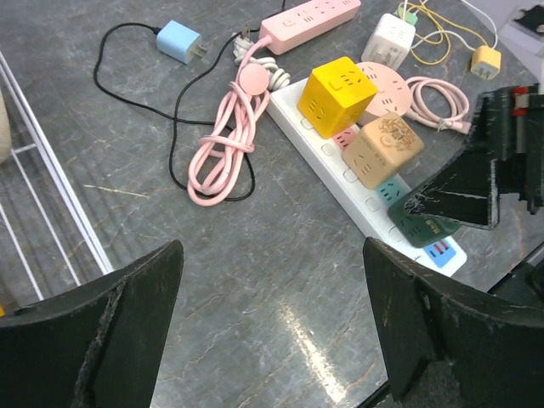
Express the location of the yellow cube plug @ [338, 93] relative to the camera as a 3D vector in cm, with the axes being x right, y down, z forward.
(6.7, -12.1, 35.9)
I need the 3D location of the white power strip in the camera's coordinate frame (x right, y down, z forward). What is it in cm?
(9.8, -0.1, 38.0)
